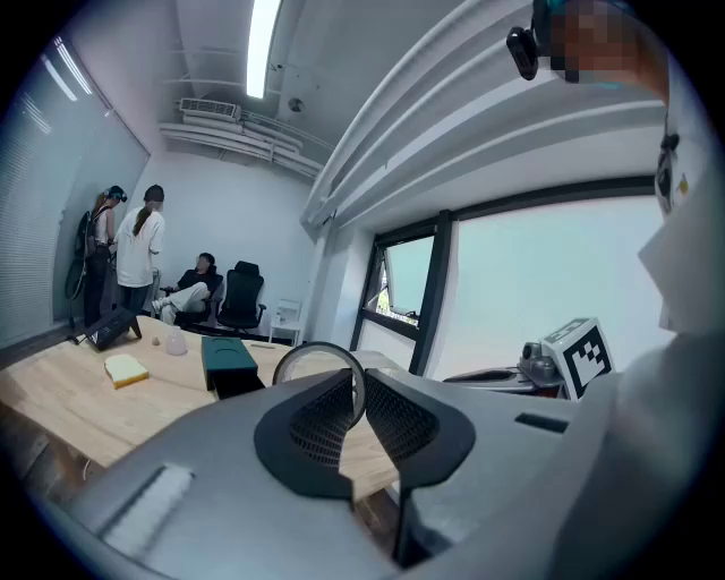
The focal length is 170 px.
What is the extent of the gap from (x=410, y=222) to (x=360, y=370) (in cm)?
159.6

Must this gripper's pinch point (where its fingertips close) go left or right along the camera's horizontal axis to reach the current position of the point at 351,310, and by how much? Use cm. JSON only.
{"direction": "left", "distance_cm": 12.6}

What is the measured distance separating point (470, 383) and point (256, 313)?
2713 millimetres

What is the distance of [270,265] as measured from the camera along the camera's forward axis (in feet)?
8.00

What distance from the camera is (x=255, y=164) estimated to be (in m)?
2.16

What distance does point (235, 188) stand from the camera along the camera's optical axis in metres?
2.06

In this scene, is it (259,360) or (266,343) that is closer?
(259,360)

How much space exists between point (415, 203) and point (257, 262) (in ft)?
7.58

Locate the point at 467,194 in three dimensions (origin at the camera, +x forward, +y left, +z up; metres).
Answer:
(0.876, -0.641, 0.568)

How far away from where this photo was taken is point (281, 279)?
253.8cm

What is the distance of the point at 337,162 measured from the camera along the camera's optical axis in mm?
1130

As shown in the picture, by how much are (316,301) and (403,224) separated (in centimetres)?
173.9

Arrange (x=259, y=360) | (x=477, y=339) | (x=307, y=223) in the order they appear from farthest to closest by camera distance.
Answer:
1. (x=307, y=223)
2. (x=477, y=339)
3. (x=259, y=360)

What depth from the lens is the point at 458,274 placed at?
1067 mm

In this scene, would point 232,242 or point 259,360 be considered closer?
point 259,360

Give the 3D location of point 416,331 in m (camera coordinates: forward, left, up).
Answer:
(1.180, -0.389, -0.320)

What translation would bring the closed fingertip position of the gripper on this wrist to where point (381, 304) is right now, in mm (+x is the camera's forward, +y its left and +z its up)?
(1930, -220, -154)

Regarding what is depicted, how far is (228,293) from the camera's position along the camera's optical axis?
201.6cm

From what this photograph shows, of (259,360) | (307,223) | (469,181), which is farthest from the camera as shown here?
(307,223)

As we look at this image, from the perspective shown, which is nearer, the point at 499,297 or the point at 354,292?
the point at 499,297

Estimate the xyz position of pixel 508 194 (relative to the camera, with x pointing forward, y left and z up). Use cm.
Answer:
(73.8, -84.0, 53.6)

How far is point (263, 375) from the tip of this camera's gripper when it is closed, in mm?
596

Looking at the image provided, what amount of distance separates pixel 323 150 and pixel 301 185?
0.68 metres

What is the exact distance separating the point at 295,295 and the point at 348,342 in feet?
4.27

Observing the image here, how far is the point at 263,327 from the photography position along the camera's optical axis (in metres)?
2.45

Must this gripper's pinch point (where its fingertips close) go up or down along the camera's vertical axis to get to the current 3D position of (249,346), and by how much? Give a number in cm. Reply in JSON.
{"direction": "down", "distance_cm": 22.7}

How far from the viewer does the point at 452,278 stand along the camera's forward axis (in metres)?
1.10
